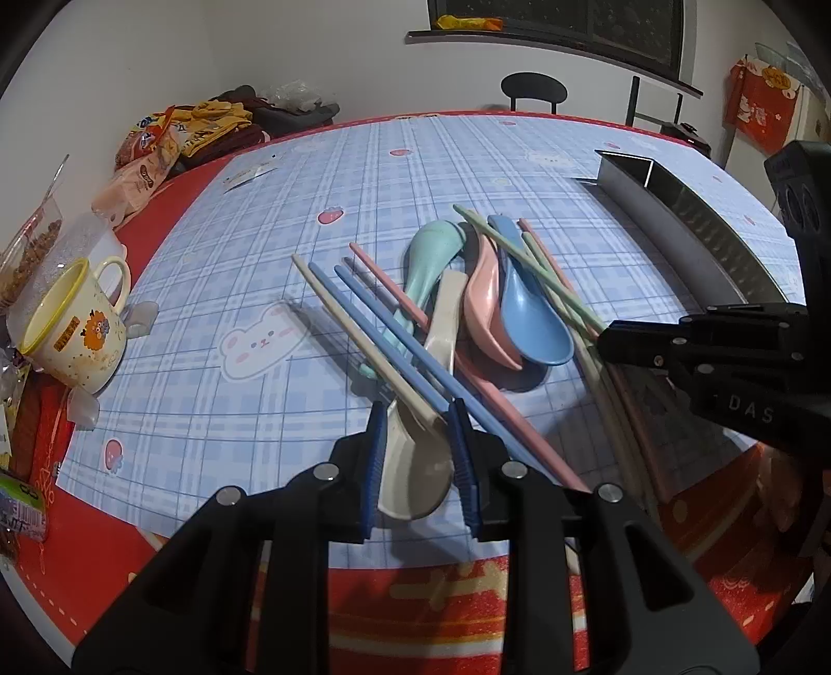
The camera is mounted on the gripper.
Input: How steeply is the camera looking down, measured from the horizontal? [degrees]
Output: 53°
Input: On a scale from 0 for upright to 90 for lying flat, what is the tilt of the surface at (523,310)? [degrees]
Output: 80°
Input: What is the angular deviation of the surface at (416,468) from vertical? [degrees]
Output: 83°
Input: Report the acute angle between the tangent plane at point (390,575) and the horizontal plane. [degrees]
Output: 0°
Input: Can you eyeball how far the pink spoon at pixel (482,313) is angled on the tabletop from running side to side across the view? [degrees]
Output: 90°
